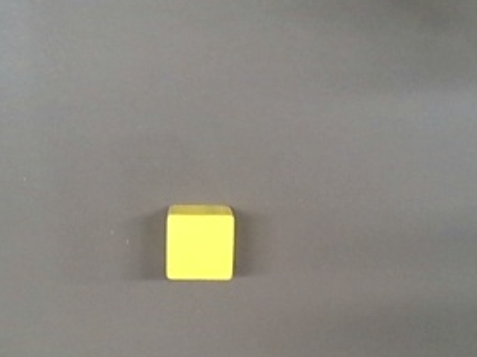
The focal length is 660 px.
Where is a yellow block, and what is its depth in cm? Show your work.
Pixel: (197, 229)
Edges: (166, 242), (233, 242)
Size in the image = 233 - 166 = 67 px
Real size ≈ 4.9 cm
Depth = focal length · real size / size in the image = 660 · 4.9 / 67 = 48.3 cm
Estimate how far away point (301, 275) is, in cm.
54.2
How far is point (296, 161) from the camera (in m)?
0.527
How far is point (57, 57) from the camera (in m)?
0.515
